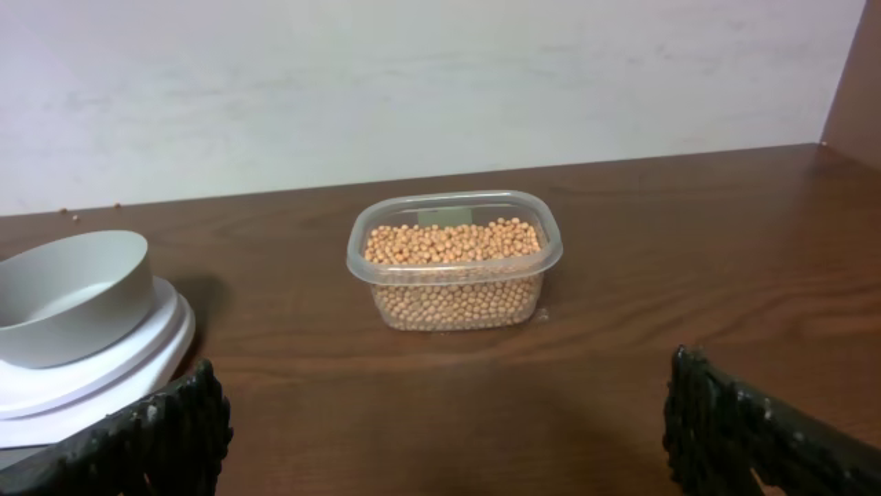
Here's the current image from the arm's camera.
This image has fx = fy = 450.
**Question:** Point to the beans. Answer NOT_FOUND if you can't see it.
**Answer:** (x=452, y=245)

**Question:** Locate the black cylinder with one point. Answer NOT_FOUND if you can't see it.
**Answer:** NOT_FOUND

